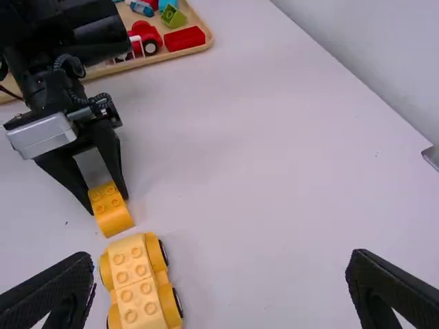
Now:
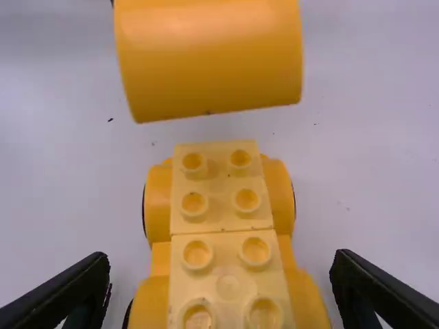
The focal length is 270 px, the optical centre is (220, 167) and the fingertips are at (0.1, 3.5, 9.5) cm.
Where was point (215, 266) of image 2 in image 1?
[132, 296]
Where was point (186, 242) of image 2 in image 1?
[121, 291]
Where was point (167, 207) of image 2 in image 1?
[111, 276]
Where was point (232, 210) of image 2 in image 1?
[135, 274]
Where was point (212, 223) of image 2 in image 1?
[129, 281]
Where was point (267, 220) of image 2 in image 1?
[148, 274]
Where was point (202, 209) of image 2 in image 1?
[124, 277]
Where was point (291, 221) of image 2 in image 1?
[163, 265]
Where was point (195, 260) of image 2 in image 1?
[125, 297]
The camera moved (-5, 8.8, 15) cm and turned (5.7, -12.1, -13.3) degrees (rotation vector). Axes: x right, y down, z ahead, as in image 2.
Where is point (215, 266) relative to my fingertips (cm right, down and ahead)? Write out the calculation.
Same point in image 1: (132, 296)
Lens distortion: too large to triangulate
Depth by eye ~ 7.4 cm
Right of the camera = (x - centre x) * depth / focal length = (215 - 220) * 7.4 / 270 = -0.1 cm
Down from the camera = (y - centre y) * depth / focal length = (266 - 167) * 7.4 / 270 = 2.7 cm
From the fingertips = (right, down, depth) - fingertips = (-0.1, 2.7, 7.4) - (0.1, 3.5, 9.5) = (-0.2, -0.8, -2.1) cm
Would the fingertips close on that exact spot? maybe
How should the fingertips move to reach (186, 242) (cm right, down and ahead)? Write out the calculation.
Same point in image 1: (121, 291)
Lens distortion: small
Corrected for the turn = (121, 291) rotated by (-5.7, 12.1, 13.3) degrees = (151, 296)
Disparity in y = 296 - 242 = 54 px
Pixels from centre = 296 - 167 = 129 px
Depth = (focal length * move down - pixels from centre * move ahead) / disparity = (270 * 8.8 - 129 * 15) / 54 = (2376 - 1935) / 54 = 441 / 54 = 8.2 cm
Right of the camera = (x - centre x) * depth / focal length = (186 - 220) * 8.2 / 270 = -1.0 cm
Down from the camera = (y - centre y) * depth / focal length = (242 - 167) * 8.2 / 270 = 2.3 cm
From the fingertips = (right, down, depth) - fingertips = (-1.0, 2.3, 8.2) - (0.1, 3.5, 9.5) = (-1.1, -1.2, -1.3) cm
Would the fingertips close on that exact spot? maybe
